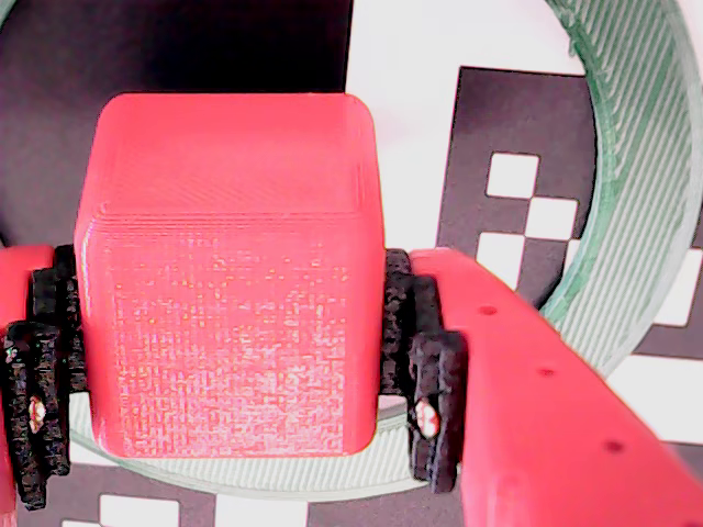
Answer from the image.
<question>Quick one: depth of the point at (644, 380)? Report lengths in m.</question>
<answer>about 0.081 meters</answer>
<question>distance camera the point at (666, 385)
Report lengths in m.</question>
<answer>about 0.081 meters</answer>
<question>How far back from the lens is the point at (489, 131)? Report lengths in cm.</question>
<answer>about 7.4 centimeters</answer>
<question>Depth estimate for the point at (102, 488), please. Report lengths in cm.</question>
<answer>about 8.8 centimeters</answer>
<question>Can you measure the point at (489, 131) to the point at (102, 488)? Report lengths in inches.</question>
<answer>about 2.5 inches</answer>
